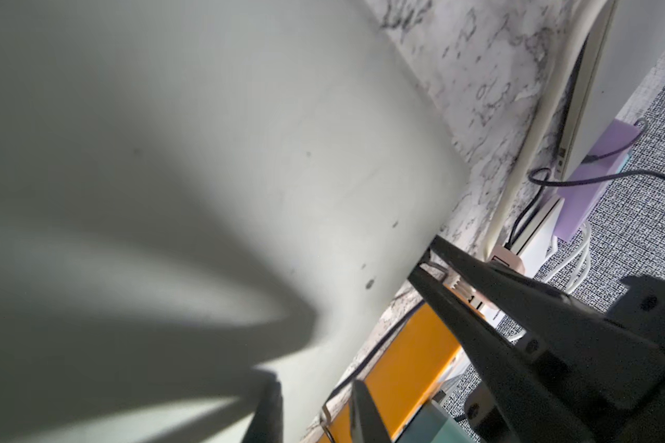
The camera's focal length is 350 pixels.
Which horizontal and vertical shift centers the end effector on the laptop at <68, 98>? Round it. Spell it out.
left: two centimetres, then up: eight centimetres
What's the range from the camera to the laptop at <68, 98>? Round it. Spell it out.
three centimetres
